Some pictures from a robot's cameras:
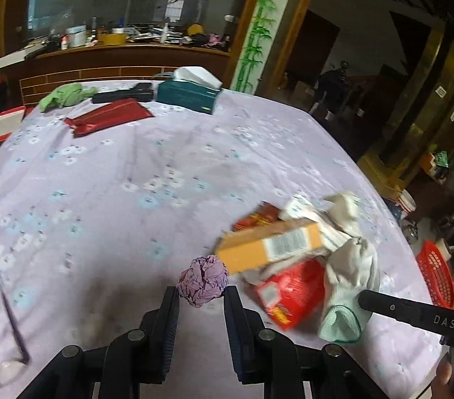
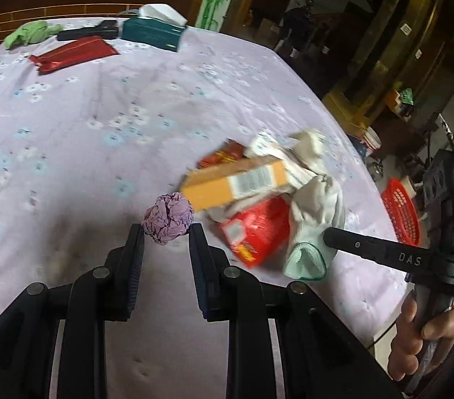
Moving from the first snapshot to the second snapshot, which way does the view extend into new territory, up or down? Down.
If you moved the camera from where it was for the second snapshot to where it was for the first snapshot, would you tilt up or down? Up.
